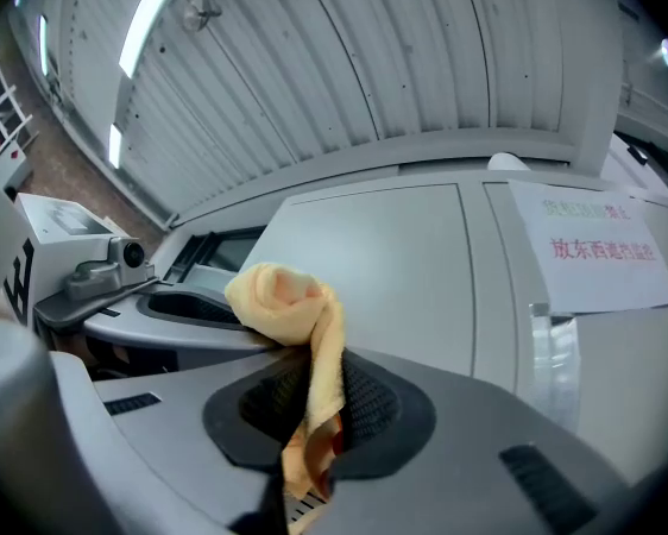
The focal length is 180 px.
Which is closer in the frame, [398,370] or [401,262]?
[398,370]

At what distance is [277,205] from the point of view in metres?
1.537

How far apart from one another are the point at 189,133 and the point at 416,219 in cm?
235.0

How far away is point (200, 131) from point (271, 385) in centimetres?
222.7

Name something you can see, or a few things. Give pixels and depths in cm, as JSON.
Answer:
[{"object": "cloth", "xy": [328, 362], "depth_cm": 9.8}]

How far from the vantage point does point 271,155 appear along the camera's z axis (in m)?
1.376

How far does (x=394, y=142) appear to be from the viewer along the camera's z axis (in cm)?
96.9

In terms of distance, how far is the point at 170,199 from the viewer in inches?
103.03

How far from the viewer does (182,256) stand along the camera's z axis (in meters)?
2.814

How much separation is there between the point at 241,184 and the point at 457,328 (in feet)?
7.560

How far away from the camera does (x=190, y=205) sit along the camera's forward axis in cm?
259.1

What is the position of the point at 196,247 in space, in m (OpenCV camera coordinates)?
(-2.610, -0.343, 2.876)

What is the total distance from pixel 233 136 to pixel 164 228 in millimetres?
3511

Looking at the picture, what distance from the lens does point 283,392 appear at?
77mm

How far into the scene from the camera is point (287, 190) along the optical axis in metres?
1.401

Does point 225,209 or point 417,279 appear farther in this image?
point 225,209

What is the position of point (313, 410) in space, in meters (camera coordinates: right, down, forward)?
(-0.010, 0.078, 0.084)

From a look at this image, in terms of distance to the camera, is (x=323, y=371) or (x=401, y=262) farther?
(x=401, y=262)
